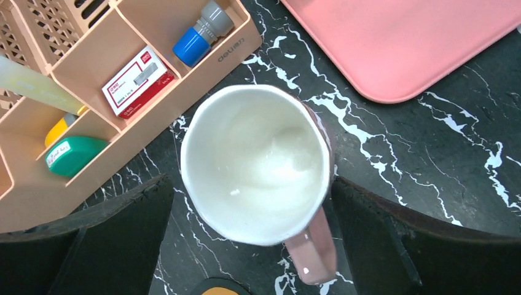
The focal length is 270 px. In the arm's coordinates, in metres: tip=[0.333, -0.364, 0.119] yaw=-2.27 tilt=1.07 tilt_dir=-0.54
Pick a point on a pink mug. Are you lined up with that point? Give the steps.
Pink mug: pixel (257, 156)
Where the gripper would land if lowered vertically: (259, 183)
Gap right in the picture ~ -0.001 m
Gap up in the picture ~ 0.016 m
Picture right, in the arm's axes = (cos(yaw), sin(yaw)) = (cos(-2.27), sin(-2.27)) = (-0.644, -0.765)
Picture up, in the arm's axes = (-sin(yaw), cos(yaw)) = (0.765, -0.644)
Move = gap right * picture right + gap up * picture up = -0.001 * (-0.644, -0.765) + 0.016 * (0.765, -0.644) = (0.013, -0.010) m
New position = tip + move = (0.333, -0.364) + (0.013, -0.010) = (0.346, -0.374) m
Distance to move = sqrt(0.013**2 + (-0.010)**2) = 0.016 m
Lined up (within 0.02 m)? 0.016 < 0.02, so yes
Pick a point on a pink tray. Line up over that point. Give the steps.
Pink tray: pixel (395, 42)
Where the gripper would land if lowered vertically: (259, 183)
Gap right in the picture ~ 0.102 m
Gap up in the picture ~ 0.124 m
Picture right, in the arm's axes = (cos(yaw), sin(yaw)) = (cos(-2.27), sin(-2.27)) = (-0.644, -0.765)
Picture up, in the arm's axes = (-sin(yaw), cos(yaw)) = (0.765, -0.644)
Move = gap right * picture right + gap up * picture up = 0.102 * (-0.644, -0.765) + 0.124 * (0.765, -0.644) = (0.029, -0.158) m
New position = tip + move = (0.333, -0.364) + (0.029, -0.158) = (0.362, -0.522) m
Distance to move = sqrt(0.029**2 + (-0.158)**2) = 0.161 m
Lined up already (within 0.02 m)? 0.161 >= 0.02, so no
